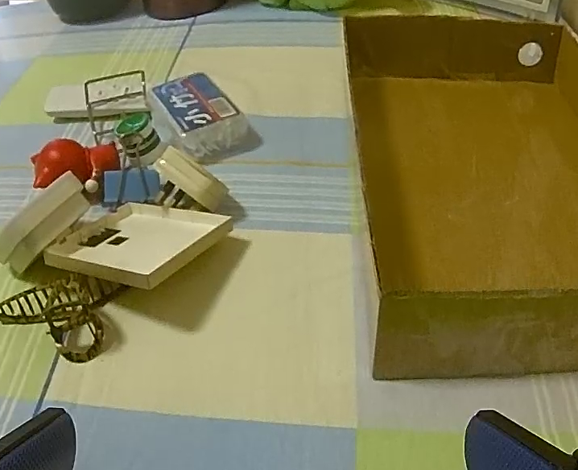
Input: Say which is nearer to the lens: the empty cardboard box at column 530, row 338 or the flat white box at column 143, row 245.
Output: The empty cardboard box.
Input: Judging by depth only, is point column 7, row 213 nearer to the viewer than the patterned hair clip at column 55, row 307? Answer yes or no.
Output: No.
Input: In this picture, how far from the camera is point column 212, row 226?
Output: 15.1 inches.
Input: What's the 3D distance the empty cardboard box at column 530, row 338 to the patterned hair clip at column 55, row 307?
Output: 10.2 inches.
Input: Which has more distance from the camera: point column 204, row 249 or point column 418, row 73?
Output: Point column 418, row 73.
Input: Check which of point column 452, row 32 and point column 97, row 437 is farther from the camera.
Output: Point column 452, row 32.
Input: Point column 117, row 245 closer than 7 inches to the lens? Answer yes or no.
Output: No.
